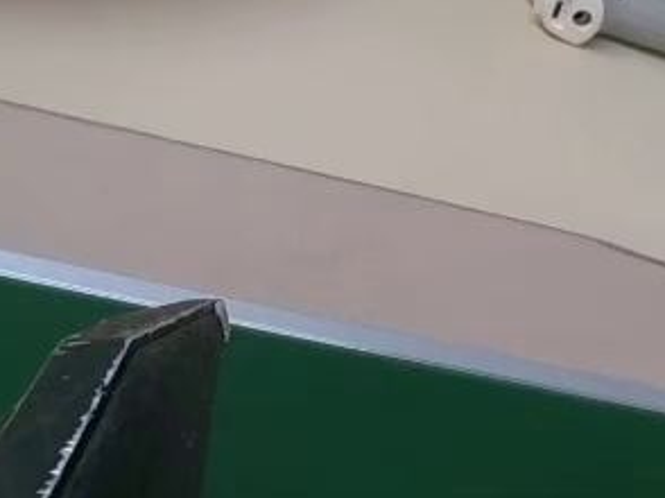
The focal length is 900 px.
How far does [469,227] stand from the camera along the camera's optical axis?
0.270 m

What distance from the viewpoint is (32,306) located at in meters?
0.142

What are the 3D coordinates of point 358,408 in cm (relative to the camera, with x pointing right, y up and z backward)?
(0.4, -2.4, -13.6)

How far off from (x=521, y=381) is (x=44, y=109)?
0.610ft

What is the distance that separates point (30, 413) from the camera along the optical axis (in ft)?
0.226

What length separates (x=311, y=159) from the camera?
0.280m

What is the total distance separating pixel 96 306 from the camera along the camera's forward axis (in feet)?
0.453

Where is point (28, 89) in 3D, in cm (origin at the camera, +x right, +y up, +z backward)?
(-8.8, 4.7, -27.7)

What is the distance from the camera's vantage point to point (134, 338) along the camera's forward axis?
77 mm

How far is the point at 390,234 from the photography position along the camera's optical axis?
10.28 inches

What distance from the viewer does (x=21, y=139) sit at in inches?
10.27

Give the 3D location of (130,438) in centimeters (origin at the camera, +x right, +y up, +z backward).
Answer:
(-1.5, -1.4, -7.0)

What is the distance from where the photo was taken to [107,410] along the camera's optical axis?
0.069 m

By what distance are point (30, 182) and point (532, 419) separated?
0.541 ft
